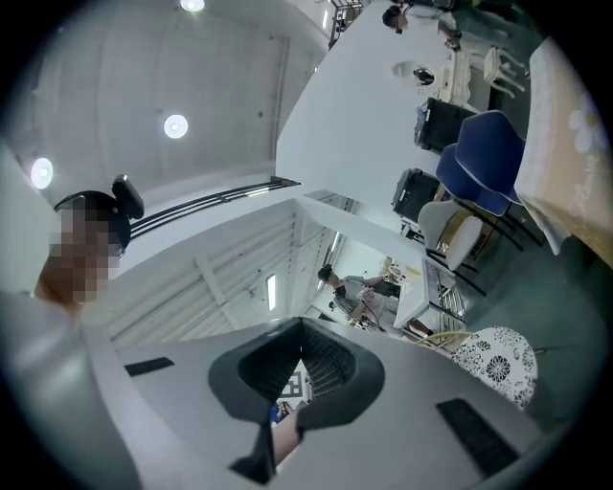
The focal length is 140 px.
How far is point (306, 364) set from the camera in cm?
9.3

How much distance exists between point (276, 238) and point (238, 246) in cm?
76.4

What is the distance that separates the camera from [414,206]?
1337mm

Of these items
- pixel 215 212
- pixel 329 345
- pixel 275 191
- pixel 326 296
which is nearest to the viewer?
pixel 329 345

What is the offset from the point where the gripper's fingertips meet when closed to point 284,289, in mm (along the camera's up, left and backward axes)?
(-980, 432, -3408)

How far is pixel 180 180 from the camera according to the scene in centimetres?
279.4

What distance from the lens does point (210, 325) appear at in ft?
6.04

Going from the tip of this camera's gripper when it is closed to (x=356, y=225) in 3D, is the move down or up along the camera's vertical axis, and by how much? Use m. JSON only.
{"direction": "up", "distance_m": 0.338}

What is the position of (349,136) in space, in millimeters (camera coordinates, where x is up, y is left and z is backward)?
(1709, -710, -1827)

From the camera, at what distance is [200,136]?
2.69m

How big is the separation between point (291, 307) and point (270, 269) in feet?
6.50

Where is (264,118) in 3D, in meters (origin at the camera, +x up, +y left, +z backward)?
(4.380, 1.267, -3.809)

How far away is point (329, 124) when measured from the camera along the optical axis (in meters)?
1.89

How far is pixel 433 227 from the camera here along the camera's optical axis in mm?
1017

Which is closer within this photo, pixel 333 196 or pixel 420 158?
pixel 420 158

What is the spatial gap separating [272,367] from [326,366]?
0.03 m

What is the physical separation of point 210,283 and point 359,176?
8.547 ft

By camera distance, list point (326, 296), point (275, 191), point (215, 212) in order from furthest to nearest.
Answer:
point (326, 296) → point (275, 191) → point (215, 212)

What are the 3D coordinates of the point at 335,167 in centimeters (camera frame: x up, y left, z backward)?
(132.6, -54.0, -214.5)

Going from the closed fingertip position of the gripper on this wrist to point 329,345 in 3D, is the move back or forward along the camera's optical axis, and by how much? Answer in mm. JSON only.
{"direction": "back", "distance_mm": 30}

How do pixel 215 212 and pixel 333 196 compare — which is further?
pixel 333 196

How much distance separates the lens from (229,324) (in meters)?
2.20

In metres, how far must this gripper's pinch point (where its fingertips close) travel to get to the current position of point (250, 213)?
1.60

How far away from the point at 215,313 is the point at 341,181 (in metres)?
2.86

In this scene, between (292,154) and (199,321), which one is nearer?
(199,321)

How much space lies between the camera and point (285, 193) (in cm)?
216.5

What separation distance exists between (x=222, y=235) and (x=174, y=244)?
0.47 metres
